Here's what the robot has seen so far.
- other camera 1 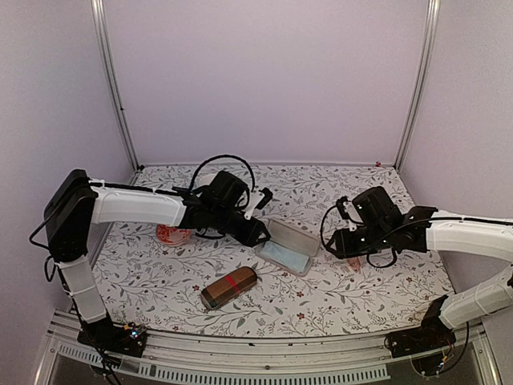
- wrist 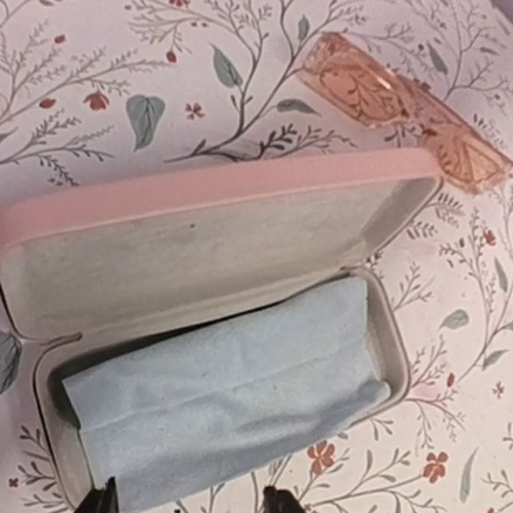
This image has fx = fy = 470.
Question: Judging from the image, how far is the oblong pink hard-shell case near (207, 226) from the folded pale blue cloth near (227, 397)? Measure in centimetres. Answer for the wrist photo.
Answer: 8.2

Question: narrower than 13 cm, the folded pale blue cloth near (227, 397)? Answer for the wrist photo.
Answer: yes

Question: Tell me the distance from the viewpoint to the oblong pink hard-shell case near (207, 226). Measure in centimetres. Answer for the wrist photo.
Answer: 13.8

